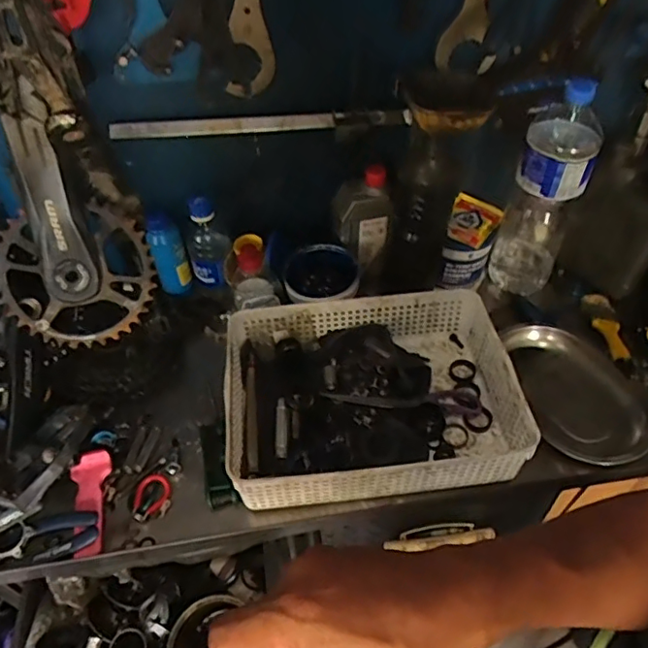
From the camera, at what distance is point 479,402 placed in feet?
2.269

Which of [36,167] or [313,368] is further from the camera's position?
[313,368]

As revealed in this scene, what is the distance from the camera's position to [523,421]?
0.604 meters

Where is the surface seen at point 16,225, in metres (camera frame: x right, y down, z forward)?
(-0.269, -0.086, 0.483)

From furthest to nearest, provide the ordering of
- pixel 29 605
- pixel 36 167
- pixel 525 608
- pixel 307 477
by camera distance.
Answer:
pixel 29 605 > pixel 307 477 > pixel 36 167 > pixel 525 608

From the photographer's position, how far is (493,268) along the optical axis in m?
0.853

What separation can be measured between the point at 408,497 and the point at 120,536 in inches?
12.55

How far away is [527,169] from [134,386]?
1.862 ft

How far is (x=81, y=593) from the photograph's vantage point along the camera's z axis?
0.638m

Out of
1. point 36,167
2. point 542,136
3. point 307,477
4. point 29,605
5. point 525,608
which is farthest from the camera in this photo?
point 542,136

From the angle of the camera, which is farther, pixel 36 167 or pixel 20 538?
pixel 20 538

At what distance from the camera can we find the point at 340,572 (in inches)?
11.54

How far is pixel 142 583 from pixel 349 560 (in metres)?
0.447

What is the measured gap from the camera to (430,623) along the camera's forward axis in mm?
277

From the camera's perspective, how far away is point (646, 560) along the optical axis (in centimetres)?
32.6

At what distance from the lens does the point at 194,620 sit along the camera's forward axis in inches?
24.99

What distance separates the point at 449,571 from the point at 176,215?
59.8 cm

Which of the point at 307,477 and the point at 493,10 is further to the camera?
the point at 493,10

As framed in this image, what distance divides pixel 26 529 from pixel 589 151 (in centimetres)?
76.3

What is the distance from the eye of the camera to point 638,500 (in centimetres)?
37.7

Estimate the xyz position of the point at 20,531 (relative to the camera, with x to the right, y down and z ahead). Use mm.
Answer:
(-325, 222, 592)

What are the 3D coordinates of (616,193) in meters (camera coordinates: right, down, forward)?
(0.408, -0.182, 0.770)

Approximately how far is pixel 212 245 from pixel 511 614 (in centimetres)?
60.4
